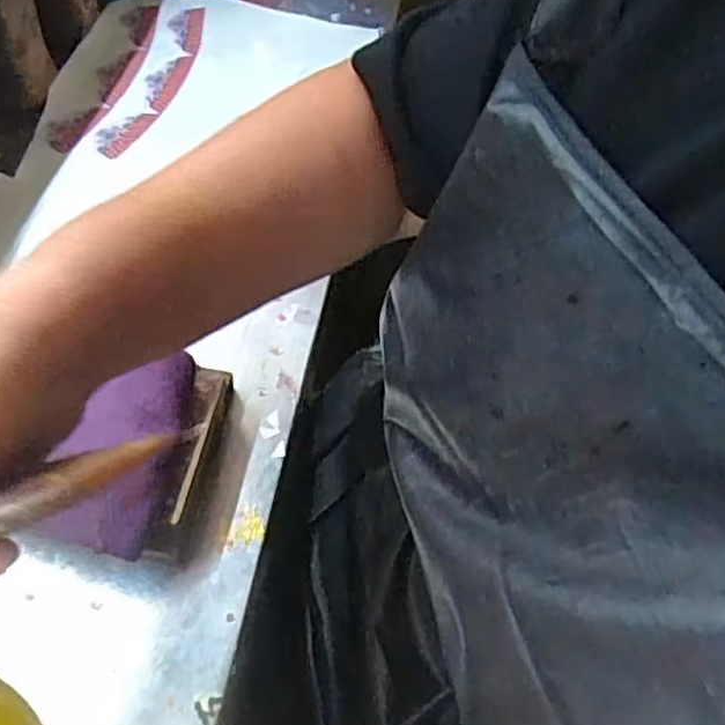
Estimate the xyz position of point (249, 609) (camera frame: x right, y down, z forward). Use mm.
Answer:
(-62, 134, 392)

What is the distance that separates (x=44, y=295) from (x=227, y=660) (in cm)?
24.3

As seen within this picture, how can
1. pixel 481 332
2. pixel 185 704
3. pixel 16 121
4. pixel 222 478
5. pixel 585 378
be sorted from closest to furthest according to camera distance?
1. pixel 585 378
2. pixel 481 332
3. pixel 185 704
4. pixel 222 478
5. pixel 16 121

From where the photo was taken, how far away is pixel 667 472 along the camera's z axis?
221mm

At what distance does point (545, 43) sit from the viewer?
238mm

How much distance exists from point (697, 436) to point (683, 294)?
41mm

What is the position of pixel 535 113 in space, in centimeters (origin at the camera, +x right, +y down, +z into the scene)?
(5.4, -7.9, 22.5)

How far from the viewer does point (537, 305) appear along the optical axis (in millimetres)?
242

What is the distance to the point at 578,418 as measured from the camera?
0.24 m

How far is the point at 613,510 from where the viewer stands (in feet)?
0.77

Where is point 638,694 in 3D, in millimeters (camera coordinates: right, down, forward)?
(81, 98, 225)

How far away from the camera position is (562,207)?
22.7 cm

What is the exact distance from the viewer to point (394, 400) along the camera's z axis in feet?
1.08

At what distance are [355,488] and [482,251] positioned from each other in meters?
0.20

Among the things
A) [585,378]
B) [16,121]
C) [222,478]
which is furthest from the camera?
[16,121]

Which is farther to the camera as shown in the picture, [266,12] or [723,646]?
[266,12]

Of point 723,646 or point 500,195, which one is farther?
point 500,195

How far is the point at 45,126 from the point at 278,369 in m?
0.30

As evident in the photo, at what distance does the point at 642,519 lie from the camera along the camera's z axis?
228 mm

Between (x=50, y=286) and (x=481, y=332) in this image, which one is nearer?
(x=50, y=286)

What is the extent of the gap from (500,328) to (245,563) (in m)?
0.22

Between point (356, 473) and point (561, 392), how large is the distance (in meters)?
0.19

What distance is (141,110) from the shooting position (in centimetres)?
59.1
